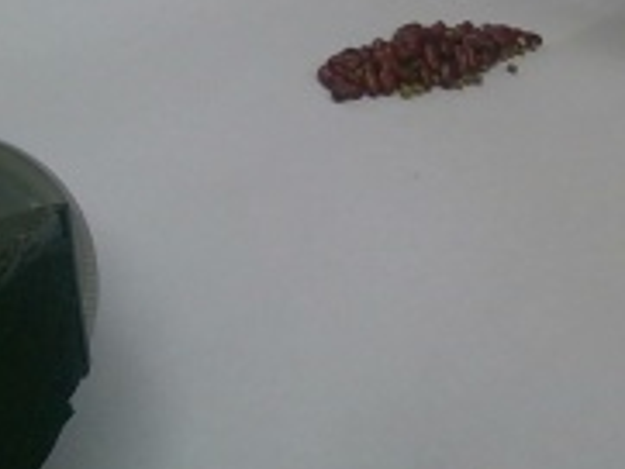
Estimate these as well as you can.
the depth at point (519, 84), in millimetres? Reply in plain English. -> About 350 mm from the camera.
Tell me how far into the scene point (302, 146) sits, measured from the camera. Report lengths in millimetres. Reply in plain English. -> 295 mm.
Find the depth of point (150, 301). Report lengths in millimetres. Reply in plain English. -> The depth is 225 mm.
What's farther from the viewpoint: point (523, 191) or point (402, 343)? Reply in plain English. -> Point (523, 191).
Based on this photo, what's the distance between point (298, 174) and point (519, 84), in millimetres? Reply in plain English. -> It comes to 135 mm.
